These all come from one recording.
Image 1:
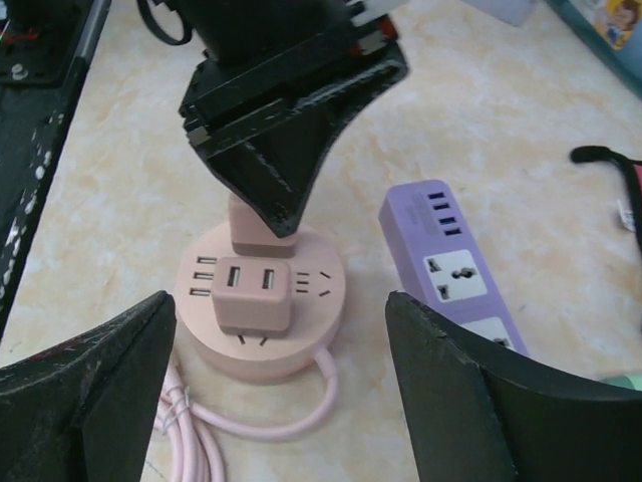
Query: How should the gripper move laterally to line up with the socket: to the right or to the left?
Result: right
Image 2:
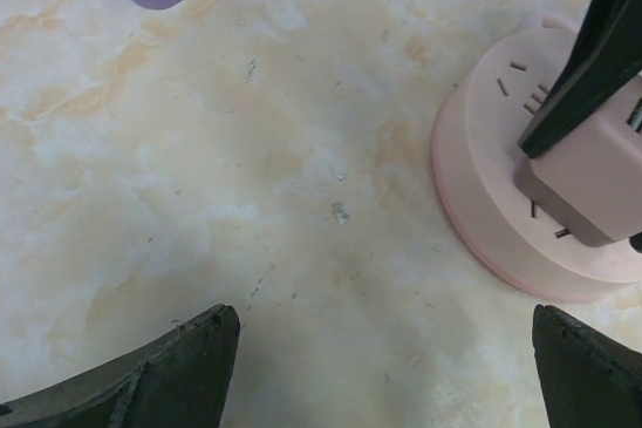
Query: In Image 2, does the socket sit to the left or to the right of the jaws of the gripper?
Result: right
